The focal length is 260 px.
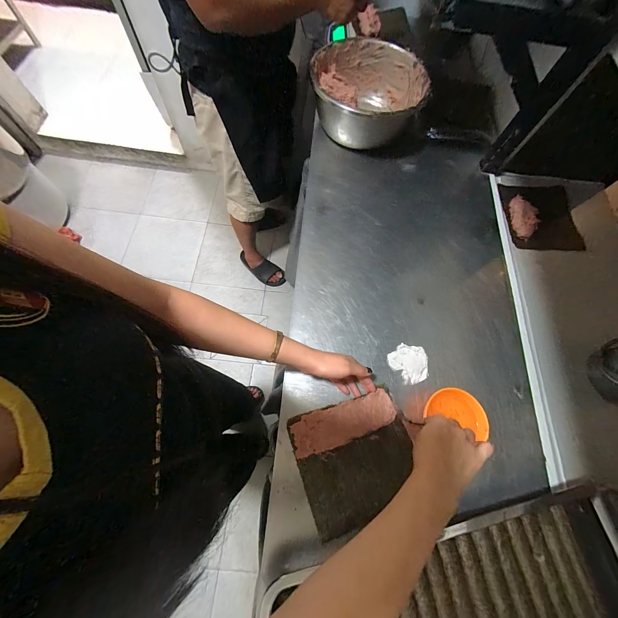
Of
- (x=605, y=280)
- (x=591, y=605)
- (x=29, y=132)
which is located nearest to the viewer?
(x=591, y=605)

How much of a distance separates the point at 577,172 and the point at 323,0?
78.9cm

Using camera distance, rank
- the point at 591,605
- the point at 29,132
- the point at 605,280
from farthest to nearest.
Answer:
the point at 29,132, the point at 605,280, the point at 591,605

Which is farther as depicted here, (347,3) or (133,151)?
(133,151)

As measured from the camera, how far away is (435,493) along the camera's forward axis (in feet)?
0.911

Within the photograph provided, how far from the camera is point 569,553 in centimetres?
41.4

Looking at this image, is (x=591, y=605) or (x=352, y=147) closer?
(x=591, y=605)

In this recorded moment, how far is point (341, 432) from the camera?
1.496ft

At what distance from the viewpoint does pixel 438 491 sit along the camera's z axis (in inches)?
10.99

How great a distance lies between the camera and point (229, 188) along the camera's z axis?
1022mm

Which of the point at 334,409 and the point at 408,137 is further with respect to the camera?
the point at 408,137

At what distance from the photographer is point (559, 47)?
48.3cm

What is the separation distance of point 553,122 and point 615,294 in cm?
41.5

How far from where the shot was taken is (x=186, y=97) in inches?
32.34

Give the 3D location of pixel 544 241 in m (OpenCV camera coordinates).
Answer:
(0.581, -0.166, 0.645)

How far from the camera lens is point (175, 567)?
0.810 metres

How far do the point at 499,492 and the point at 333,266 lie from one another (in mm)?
498

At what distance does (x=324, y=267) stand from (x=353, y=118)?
0.347m

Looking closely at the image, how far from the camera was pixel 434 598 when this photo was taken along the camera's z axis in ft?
1.237

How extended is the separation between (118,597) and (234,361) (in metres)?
0.790

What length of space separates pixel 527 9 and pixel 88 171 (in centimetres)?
212.5

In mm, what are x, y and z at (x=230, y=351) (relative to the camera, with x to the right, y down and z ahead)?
(-113, 60, 376)

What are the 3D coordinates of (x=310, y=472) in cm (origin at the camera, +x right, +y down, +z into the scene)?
(0.3, 27.6, 44.3)
